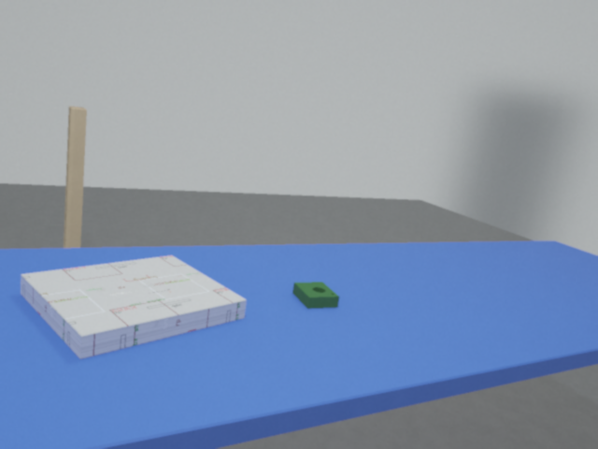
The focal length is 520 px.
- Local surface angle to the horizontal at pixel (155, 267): 0 degrees
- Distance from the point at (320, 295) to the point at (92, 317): 0.34 m
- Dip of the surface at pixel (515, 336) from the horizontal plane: 0 degrees
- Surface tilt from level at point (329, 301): 88 degrees
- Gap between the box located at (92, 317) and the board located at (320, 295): 0.11 m
